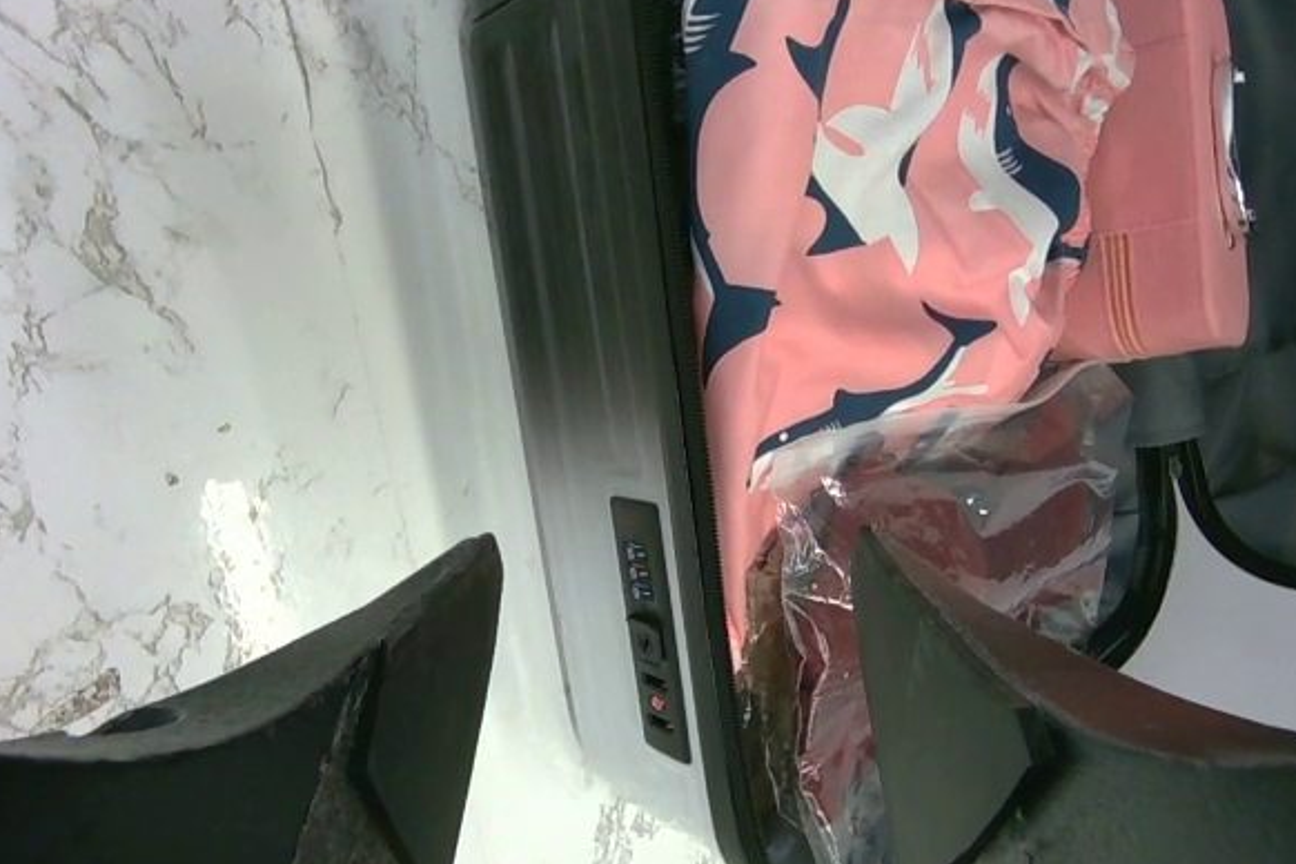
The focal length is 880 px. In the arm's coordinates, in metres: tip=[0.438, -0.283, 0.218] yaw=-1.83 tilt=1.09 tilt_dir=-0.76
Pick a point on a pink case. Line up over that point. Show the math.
Pink case: pixel (1163, 288)
Where the gripper would land: (278, 507)
Error right in the picture ≈ 0.341 m
Error up in the picture ≈ 0.095 m
Picture right, in the arm's axes = (cos(yaw), sin(yaw)) = (cos(-1.83), sin(-1.83)) = (-0.256, -0.967)
Picture up, in the arm's axes = (-sin(yaw), cos(yaw)) = (0.967, -0.256)
Move = error right · picture right + error up · picture up = 0.341 · (-0.256, -0.967) + 0.095 · (0.967, -0.256) = (0.005, -0.354) m
Goal = tip + move = (0.438, -0.283) + (0.005, -0.354) = (0.443, -0.637) m
Length of the move = √(0.005² + (-0.354)²) = 0.354 m
Lined up to begin with (within 0.02 m)? 0.354 ≥ 0.02, so no
